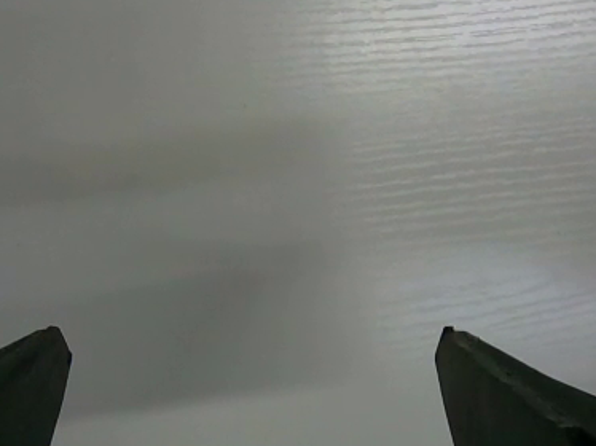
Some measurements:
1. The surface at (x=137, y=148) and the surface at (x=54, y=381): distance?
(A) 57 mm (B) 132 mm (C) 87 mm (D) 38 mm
(C)
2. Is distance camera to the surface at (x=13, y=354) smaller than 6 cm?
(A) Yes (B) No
(B)
